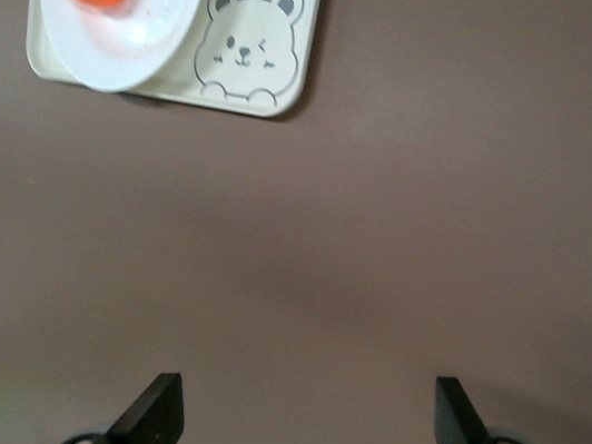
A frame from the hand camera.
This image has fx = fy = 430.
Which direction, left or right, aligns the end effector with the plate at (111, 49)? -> left
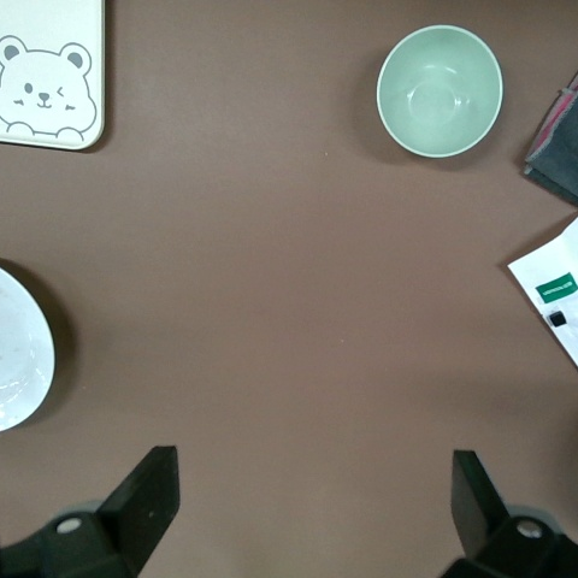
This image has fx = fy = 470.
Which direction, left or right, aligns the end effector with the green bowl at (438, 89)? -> right
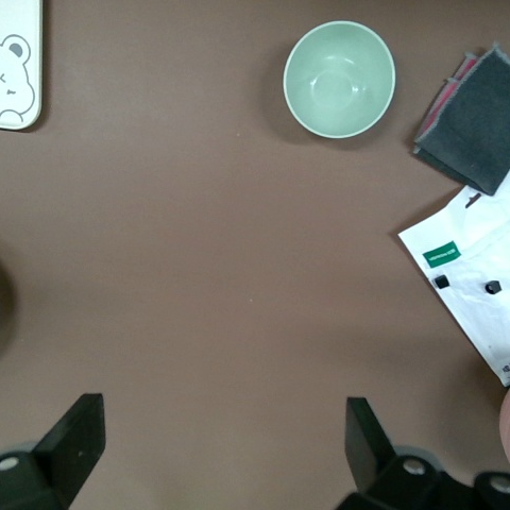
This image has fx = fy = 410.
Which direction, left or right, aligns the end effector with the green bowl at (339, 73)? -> right
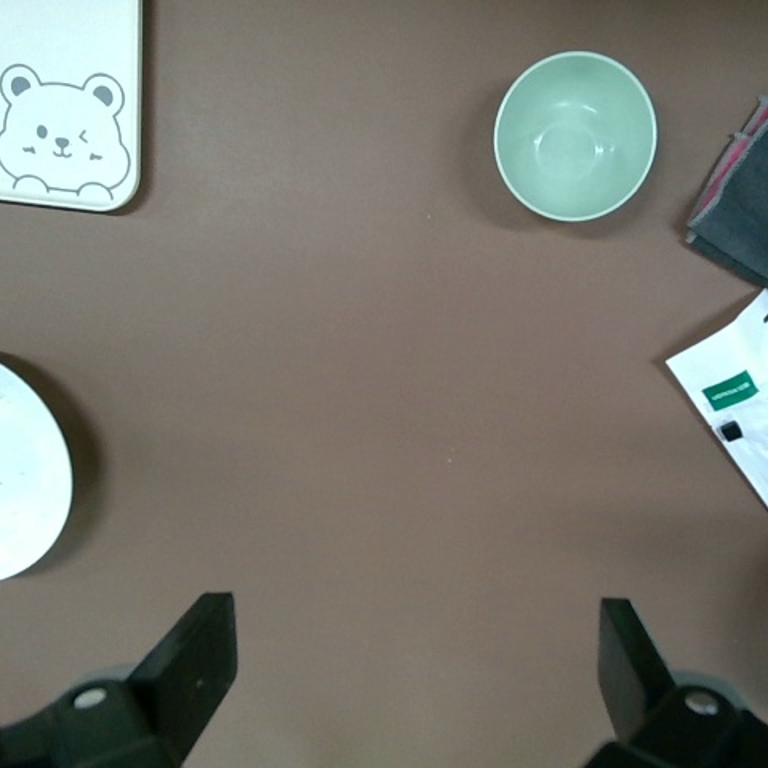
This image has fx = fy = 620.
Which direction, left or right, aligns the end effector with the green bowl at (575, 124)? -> right
